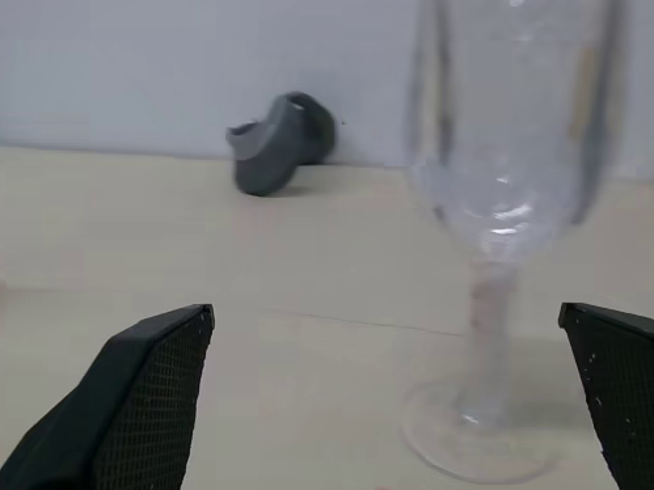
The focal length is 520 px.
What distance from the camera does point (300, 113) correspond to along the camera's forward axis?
586mm

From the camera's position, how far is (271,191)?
0.55 m

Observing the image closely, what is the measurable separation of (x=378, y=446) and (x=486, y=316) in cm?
7.5

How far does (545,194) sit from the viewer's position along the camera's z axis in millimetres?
177

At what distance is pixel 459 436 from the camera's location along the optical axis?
0.23 metres

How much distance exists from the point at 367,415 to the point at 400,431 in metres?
0.02

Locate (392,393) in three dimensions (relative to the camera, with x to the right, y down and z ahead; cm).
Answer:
(3.3, 7.5, 25.6)

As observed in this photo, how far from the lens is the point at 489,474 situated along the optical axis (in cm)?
20.5

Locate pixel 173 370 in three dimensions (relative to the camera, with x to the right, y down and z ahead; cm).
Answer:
(-2.4, 2.0, 8.0)

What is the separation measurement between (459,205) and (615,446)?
0.12 m

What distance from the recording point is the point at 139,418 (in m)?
0.07

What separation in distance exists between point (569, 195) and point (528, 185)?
0.047 ft

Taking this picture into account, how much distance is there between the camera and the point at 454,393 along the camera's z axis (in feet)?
0.82

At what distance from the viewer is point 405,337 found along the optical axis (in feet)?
0.98

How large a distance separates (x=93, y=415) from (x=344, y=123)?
23.43 inches

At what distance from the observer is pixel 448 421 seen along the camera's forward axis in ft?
0.77

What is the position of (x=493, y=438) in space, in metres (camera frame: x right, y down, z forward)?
(0.074, 0.086, 0.224)
